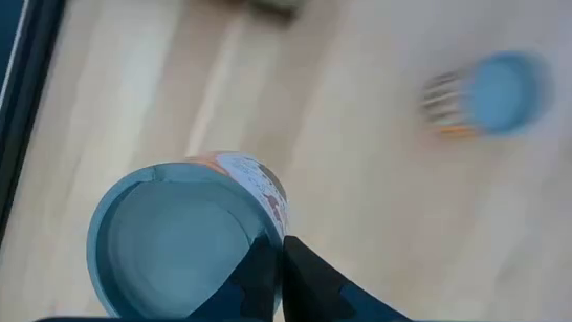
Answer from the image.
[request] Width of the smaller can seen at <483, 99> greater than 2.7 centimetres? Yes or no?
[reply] Yes.
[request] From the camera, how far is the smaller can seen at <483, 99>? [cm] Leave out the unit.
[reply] 26.3
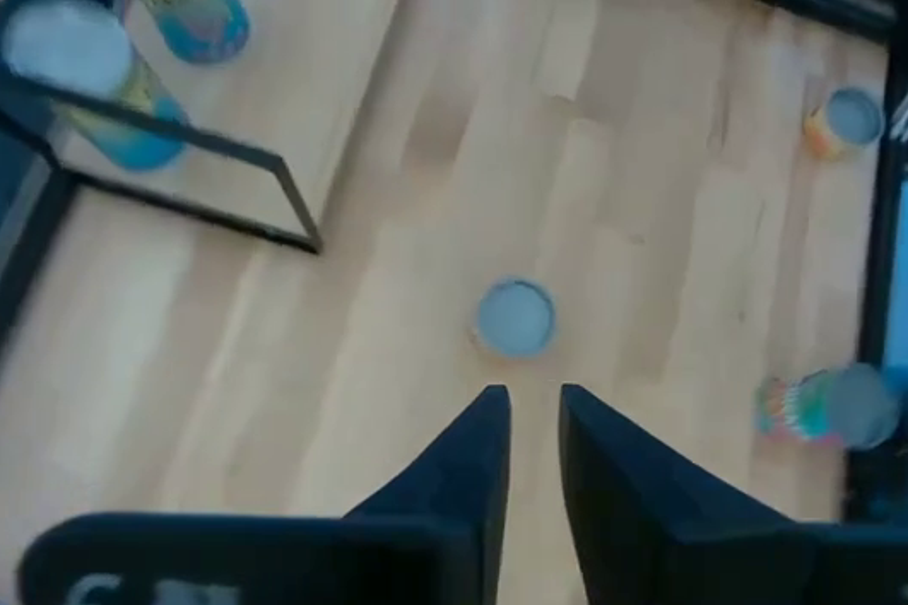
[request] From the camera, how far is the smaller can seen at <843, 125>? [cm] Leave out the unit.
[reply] 54.5
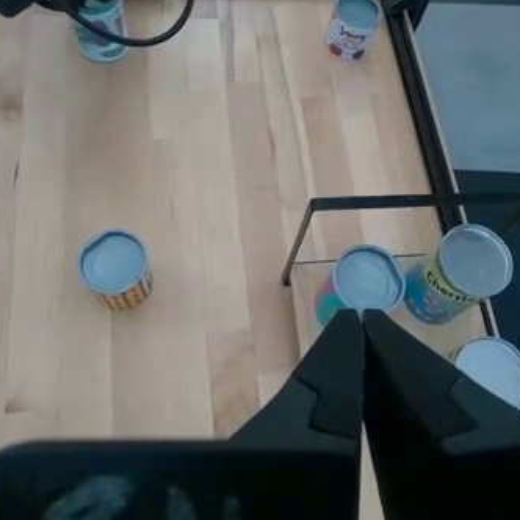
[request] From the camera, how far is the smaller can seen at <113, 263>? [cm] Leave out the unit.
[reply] 48.4
